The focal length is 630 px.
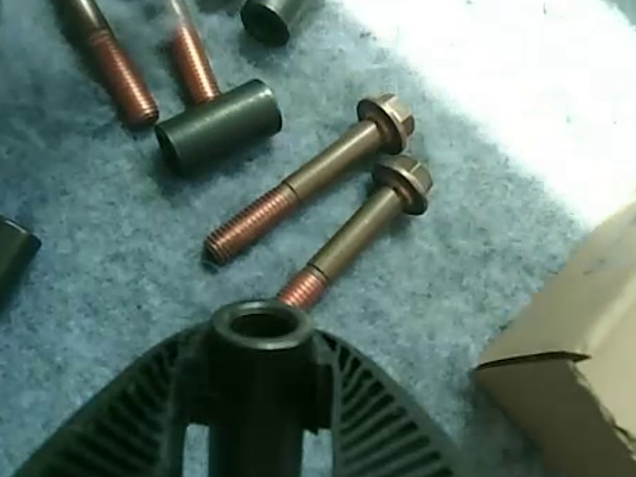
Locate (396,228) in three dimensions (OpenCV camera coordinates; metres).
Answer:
(0.025, -0.003, 0.198)

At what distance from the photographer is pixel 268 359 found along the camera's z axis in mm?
110

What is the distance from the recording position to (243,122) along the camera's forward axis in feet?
0.59

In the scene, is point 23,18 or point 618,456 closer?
point 618,456

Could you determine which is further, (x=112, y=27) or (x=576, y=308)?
(x=112, y=27)

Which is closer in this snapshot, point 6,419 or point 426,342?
point 6,419

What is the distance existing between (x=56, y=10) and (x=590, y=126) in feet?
0.60

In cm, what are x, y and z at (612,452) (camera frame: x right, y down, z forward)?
(6.7, 4.9, 14.8)

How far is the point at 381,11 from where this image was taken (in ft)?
0.72

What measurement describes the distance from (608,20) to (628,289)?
0.14 metres

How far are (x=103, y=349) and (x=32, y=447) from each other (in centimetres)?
2.9

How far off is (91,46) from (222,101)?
0.04 metres

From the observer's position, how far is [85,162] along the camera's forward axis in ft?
0.59

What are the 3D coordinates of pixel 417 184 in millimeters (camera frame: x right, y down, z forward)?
(29, -16, 186)

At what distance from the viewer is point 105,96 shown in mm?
187

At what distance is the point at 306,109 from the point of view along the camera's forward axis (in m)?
0.20

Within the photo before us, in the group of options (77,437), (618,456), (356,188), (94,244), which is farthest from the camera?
(356,188)

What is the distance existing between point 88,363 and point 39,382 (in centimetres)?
1.3

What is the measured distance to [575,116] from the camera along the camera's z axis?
22.5cm

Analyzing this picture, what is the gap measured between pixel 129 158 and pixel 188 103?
0.085ft

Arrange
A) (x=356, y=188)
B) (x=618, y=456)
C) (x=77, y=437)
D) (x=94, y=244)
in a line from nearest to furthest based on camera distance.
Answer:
(x=77, y=437) < (x=618, y=456) < (x=94, y=244) < (x=356, y=188)

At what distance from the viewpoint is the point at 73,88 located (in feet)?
0.61

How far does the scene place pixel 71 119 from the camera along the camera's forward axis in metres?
0.18
